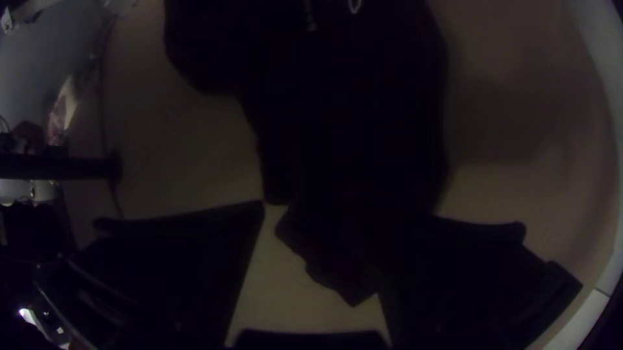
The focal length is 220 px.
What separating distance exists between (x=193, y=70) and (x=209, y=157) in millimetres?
94

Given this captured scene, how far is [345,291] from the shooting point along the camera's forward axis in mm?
136

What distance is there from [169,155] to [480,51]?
325 mm

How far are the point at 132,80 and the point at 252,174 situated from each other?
241mm

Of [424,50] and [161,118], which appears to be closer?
[424,50]

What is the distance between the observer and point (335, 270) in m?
0.130

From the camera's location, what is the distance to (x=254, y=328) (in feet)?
0.556

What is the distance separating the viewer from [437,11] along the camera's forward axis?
6.17 inches

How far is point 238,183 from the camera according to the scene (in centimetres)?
18.1

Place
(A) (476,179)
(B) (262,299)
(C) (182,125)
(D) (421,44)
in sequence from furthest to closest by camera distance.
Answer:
(C) (182,125) → (B) (262,299) → (A) (476,179) → (D) (421,44)

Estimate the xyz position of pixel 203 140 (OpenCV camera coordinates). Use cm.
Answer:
(-10.1, -0.7, 19.1)

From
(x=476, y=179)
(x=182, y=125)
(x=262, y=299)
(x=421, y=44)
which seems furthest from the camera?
(x=182, y=125)

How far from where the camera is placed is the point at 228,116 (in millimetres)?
187

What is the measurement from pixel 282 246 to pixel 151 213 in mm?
166

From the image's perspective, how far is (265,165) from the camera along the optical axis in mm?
169

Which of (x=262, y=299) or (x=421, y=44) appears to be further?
(x=262, y=299)

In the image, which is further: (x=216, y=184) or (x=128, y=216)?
(x=128, y=216)

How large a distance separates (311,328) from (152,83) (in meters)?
0.322

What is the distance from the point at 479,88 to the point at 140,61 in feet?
1.309

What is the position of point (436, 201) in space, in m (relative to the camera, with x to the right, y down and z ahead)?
(0.095, 0.040, 0.148)

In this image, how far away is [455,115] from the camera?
151 millimetres

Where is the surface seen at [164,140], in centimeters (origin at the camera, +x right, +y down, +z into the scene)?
(-15.9, -0.8, 20.2)

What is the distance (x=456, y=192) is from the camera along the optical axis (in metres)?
0.146
